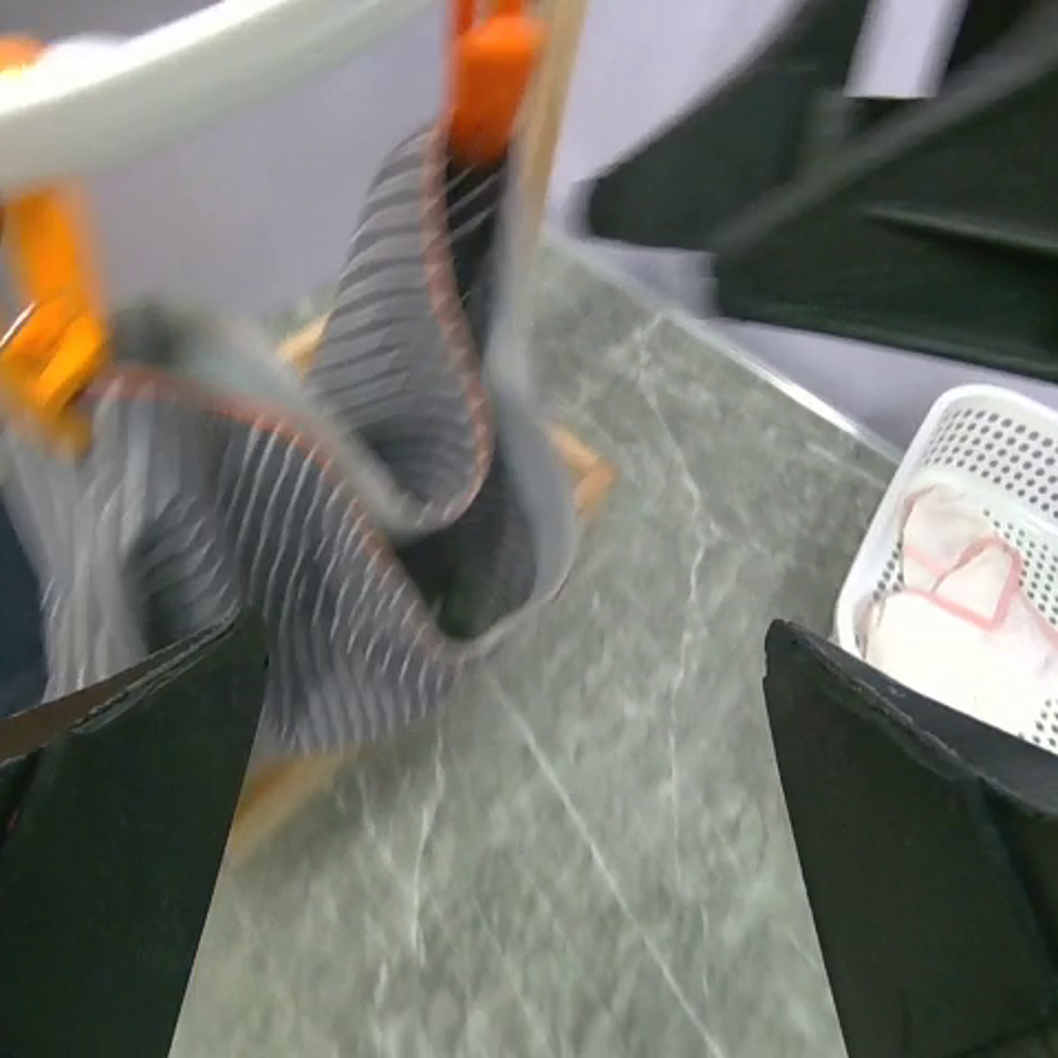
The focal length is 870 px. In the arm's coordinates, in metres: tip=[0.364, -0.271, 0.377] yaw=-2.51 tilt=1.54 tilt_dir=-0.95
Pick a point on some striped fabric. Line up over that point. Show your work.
Striped fabric: pixel (225, 452)
Where the gripper would land: (392, 999)
Offset right in the image ~ -0.063 m
Offset up in the image ~ 0.056 m
Image right, in the arm's axes = (cos(yaw), sin(yaw)) = (cos(-2.51), sin(-2.51)) = (-0.807, -0.590)
Image up, in the arm's axes = (-sin(yaw), cos(yaw)) = (0.590, -0.807)
Move = offset right * image right + offset up * image up = -0.063 * (-0.807, -0.590) + 0.056 * (0.590, -0.807) = (0.084, -0.008) m
Target = tip + move = (0.364, -0.271) + (0.084, -0.008) = (0.448, -0.279) m
Length of the move = sqrt(0.084**2 + (-0.008)**2) = 0.084 m
Lined up before moving (within 0.02 m)? 0.084 >= 0.02, so no
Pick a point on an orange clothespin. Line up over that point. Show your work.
Orange clothespin: pixel (494, 56)
Where the gripper would land: (392, 999)
Offset right in the image ~ -0.016 m, ignoring height (the point only appears right of the landing spot because of the viewpoint)
Offset up in the image ~ 0.102 m
Image right, in the arm's axes = (cos(yaw), sin(yaw)) = (cos(-2.51), sin(-2.51)) = (-0.807, -0.590)
Image up, in the arm's axes = (-sin(yaw), cos(yaw)) = (0.590, -0.807)
Move = offset right * image right + offset up * image up = -0.016 * (-0.807, -0.590) + 0.102 * (0.590, -0.807) = (0.073, -0.073) m
Target = tip + move = (0.364, -0.271) + (0.073, -0.073) = (0.437, -0.344) m
Length of the move = sqrt(0.073**2 + (-0.073)**2) = 0.103 m
Lined up before moving (within 0.02 m)? 0.103 >= 0.02, so no
